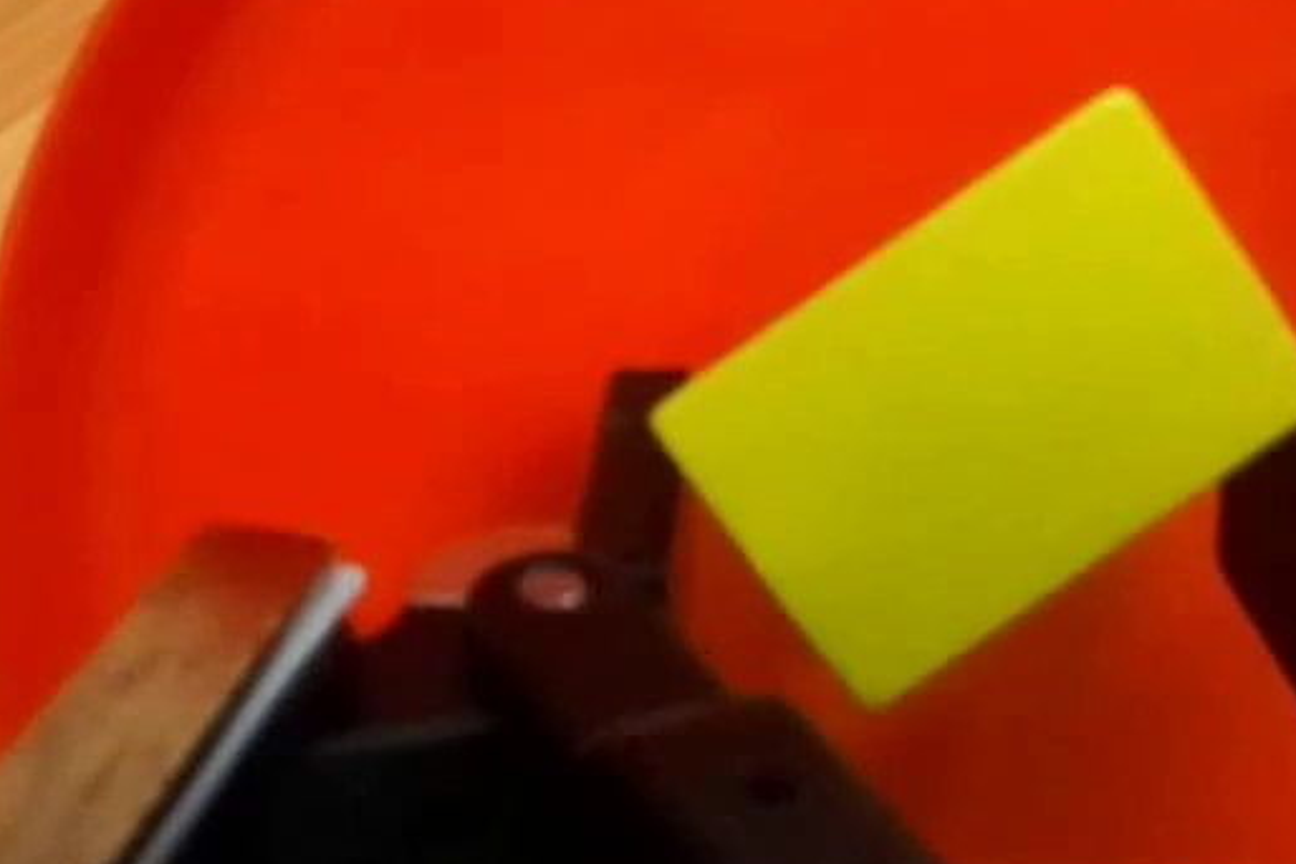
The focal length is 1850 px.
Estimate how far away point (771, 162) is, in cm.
18.6
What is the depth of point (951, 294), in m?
0.150
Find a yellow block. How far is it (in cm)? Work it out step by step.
Position in the image: (1039, 367)
Endpoints: (754, 565), (1231, 238)
Span in pixels = sqrt((1231 - 754)**2 + (565 - 238)**2) = 578 px
Physical span ~ 4.7 cm
Distance = focal length * physical span / span in pixels = 1850 * 4.7 / 578 = 15.0 cm
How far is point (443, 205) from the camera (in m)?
0.181
